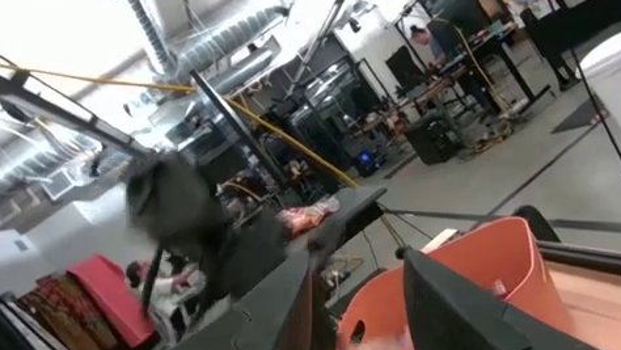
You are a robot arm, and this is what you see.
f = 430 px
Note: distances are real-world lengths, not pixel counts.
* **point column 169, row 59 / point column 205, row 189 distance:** 4.21 m
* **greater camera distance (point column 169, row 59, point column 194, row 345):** point column 169, row 59
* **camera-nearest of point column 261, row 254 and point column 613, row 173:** point column 261, row 254
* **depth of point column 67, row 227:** 4.63 m
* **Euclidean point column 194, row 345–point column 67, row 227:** 5.30 m
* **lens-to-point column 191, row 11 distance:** 4.19 m
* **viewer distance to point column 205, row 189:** 0.35 m
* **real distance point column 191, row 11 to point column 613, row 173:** 3.76 m
